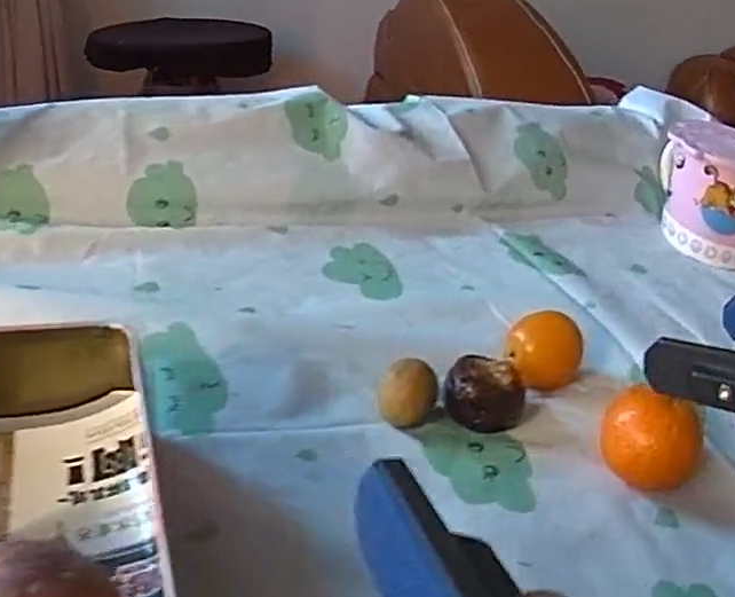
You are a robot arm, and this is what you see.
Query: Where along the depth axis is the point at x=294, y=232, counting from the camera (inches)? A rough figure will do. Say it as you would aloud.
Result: seventeen inches
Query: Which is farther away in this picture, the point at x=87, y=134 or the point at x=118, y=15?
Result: the point at x=118, y=15
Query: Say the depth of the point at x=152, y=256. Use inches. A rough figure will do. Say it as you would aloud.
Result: fifteen inches
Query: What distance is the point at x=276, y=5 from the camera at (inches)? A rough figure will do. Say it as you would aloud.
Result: ninety-four inches
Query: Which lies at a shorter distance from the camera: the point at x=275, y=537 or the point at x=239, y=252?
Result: the point at x=275, y=537
